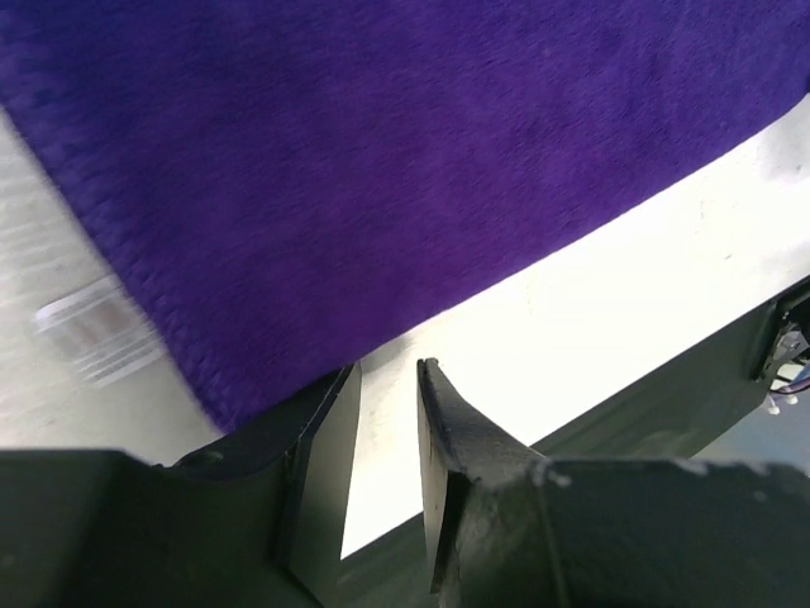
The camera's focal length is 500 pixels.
<question>Is the closest approach of the TCP's axis to the purple towel @ 299,176 within 3.2 centimeters?</question>
<answer>no</answer>
<question>How far is the purple towel @ 299,176 beyond where the jaws currently end, along the gripper axis? Report lengths in cm. Number only.</question>
<answer>0.7</answer>
<question>From the tips of the fingers, how far is it to the small label @ 99,329? Report lengths in cm. Number only.</question>
<answer>7.5</answer>
